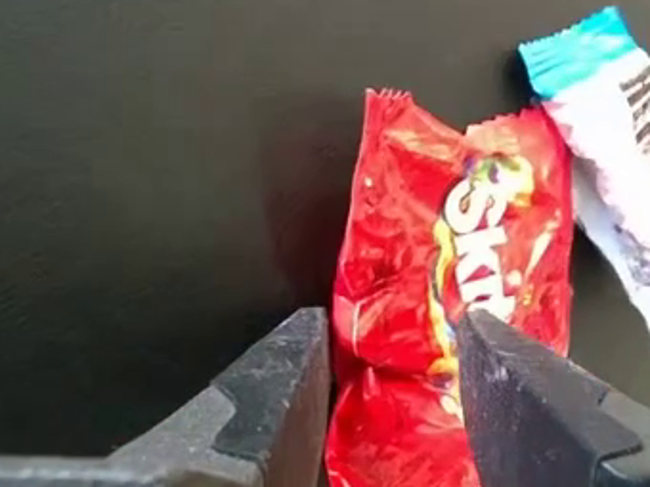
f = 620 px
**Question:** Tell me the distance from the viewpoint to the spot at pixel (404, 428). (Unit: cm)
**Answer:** Approximately 10.5 centimeters

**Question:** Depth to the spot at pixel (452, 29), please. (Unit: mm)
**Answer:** Approximately 114 millimeters

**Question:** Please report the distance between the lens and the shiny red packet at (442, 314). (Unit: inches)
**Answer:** Approximately 4.1 inches

